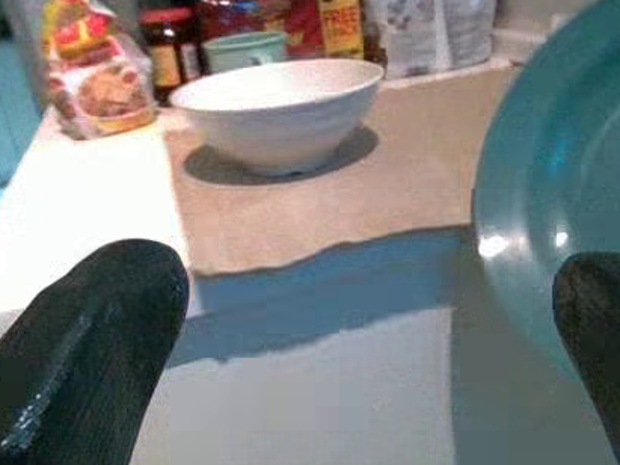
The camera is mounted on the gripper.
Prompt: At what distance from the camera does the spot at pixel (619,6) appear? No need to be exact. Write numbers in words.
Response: Two hundred ninety-two millimetres.

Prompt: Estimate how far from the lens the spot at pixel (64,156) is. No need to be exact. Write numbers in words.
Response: Five hundred seventy-eight millimetres.

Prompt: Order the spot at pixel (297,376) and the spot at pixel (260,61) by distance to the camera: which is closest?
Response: The spot at pixel (297,376).

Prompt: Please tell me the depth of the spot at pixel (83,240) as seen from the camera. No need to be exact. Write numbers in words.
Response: Three hundred ninety-eight millimetres.

